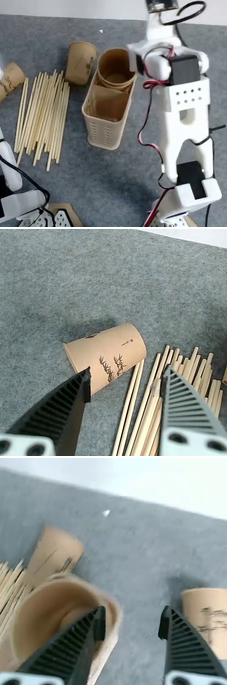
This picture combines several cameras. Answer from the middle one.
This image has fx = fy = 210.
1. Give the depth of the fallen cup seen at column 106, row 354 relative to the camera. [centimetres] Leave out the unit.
24.1
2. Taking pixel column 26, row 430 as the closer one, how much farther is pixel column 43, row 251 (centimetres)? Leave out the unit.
29.0
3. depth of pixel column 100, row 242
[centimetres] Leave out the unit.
37.2
